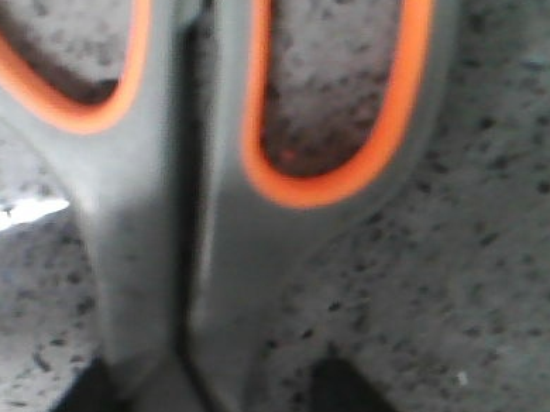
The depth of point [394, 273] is 114 mm.
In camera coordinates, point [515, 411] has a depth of 122 mm.
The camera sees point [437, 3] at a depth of 93 mm.
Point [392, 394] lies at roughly 120 mm from the camera.
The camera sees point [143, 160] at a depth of 95 mm.
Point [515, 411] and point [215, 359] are 54 mm apart.
